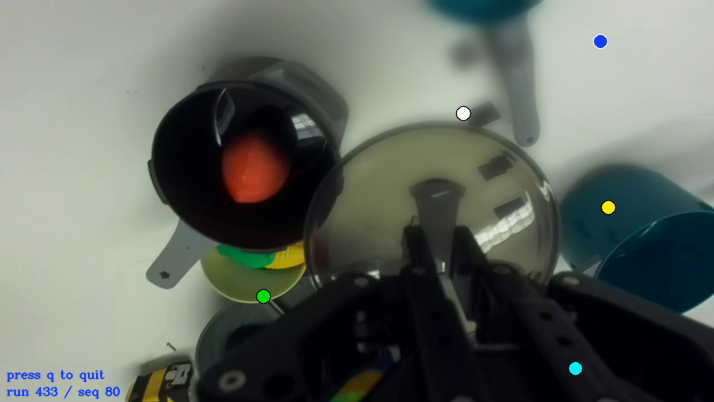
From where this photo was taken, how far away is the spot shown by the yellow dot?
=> 33.2 cm
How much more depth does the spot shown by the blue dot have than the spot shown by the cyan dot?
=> 22.6 cm
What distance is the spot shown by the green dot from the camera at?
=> 30.1 cm
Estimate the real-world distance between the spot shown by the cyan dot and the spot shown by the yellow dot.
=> 30.1 cm
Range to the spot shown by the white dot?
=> 32.8 cm
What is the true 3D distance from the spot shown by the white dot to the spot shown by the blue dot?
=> 11.0 cm
